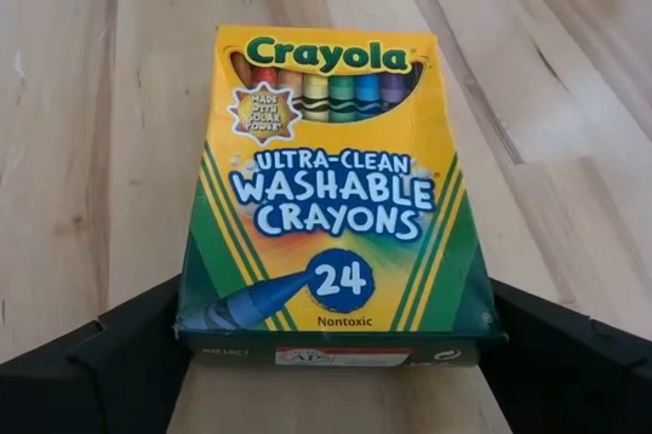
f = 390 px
Operator: What is the distance between the camera and the yellow-green crayon box? Report lengths in centimeters.
Robot: 8.6
Operator: Verify: width of the yellow-green crayon box > 10 cm?
Robot: no
